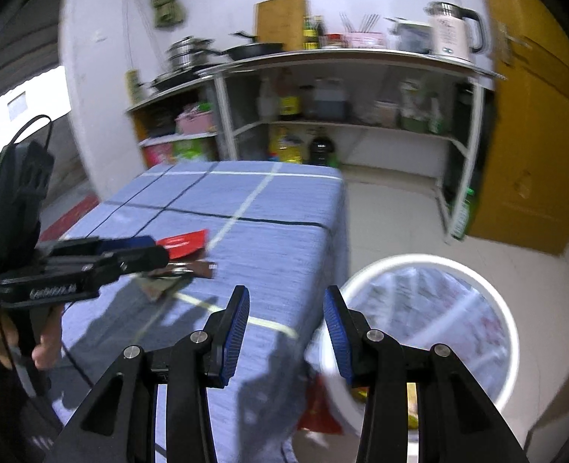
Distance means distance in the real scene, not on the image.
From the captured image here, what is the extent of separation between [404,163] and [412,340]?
1092 mm

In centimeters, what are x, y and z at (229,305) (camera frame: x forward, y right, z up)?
(9.8, -2.5, -3.3)

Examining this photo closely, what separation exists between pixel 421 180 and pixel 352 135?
1.517ft

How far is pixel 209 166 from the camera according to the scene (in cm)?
53.9

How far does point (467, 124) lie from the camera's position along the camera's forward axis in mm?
687

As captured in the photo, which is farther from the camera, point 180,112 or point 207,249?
point 180,112

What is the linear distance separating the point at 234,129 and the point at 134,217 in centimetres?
74.4

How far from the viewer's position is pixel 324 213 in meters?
0.33

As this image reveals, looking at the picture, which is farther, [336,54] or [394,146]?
[394,146]

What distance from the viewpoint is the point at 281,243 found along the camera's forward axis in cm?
29.0

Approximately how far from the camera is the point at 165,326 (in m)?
0.20

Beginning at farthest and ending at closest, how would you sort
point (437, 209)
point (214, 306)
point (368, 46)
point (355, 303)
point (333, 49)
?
point (437, 209)
point (368, 46)
point (333, 49)
point (355, 303)
point (214, 306)

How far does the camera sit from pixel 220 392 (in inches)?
5.84

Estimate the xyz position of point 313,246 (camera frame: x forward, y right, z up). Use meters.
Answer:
(0.278, 0.035, -0.018)

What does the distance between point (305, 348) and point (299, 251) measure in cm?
11.3

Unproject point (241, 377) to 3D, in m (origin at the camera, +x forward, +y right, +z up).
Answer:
(0.160, -0.035, -0.119)

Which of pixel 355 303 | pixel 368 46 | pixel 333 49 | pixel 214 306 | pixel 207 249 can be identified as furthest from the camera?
pixel 368 46

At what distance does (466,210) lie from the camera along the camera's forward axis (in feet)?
2.35

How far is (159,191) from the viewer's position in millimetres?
472

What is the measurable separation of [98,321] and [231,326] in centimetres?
25.5

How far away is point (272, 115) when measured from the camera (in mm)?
1088

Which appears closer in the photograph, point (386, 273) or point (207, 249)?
point (386, 273)

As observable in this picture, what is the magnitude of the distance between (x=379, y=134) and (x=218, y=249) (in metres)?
1.11
